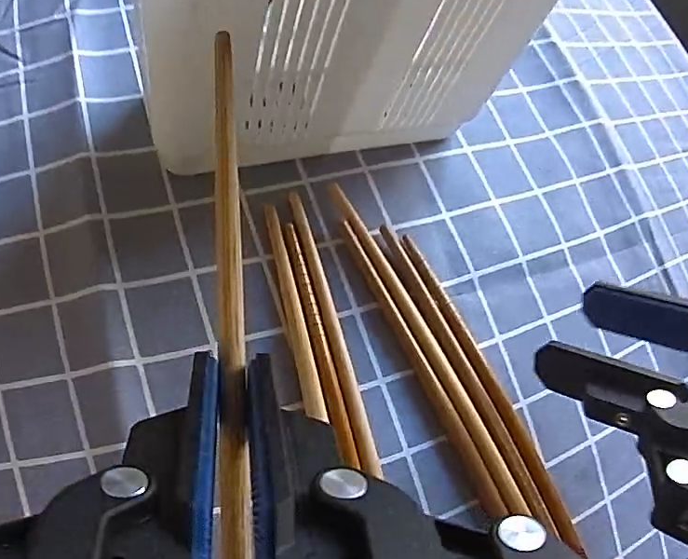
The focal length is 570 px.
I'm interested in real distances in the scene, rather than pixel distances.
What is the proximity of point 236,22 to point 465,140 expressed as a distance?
0.468 feet

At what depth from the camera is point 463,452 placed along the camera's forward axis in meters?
0.201

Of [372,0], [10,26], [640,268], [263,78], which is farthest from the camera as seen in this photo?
[640,268]

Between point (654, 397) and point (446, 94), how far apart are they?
0.130m

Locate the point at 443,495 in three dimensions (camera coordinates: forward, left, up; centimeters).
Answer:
(19.6, -3.8, -7.8)

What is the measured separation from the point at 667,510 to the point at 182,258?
0.176m

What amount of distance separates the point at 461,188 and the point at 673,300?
0.104 m

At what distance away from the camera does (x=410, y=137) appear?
234 millimetres

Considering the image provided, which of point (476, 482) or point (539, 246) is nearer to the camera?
point (476, 482)

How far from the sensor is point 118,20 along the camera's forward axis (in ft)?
0.753

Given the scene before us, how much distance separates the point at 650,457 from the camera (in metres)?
0.140

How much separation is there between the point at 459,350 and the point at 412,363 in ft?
0.063

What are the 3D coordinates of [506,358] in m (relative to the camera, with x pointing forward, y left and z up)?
(0.221, -0.066, -0.031)

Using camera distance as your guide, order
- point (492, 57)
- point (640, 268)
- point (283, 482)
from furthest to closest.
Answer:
point (640, 268) → point (492, 57) → point (283, 482)

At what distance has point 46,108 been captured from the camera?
20.6 cm

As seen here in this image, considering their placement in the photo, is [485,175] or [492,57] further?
[485,175]

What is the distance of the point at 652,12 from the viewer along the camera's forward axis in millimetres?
351

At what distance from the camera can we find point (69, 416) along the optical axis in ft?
0.562

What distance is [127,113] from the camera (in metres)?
0.214

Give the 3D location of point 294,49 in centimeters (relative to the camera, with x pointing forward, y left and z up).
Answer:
(15.6, 1.3, 6.6)

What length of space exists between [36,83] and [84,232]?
0.077 m

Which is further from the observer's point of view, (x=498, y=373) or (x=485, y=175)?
(x=485, y=175)

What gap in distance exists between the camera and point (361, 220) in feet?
0.724
